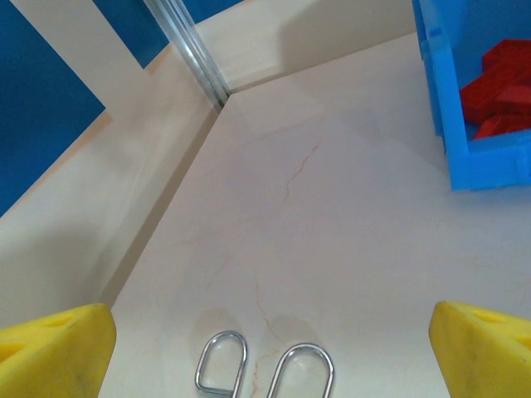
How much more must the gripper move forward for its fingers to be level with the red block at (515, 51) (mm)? 265 mm.
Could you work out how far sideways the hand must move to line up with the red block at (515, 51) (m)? 0.230 m right.
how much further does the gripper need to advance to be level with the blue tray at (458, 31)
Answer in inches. 12.8 in.
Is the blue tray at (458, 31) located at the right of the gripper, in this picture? Yes.
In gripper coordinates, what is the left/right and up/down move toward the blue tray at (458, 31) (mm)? 205 mm right, 84 mm up.
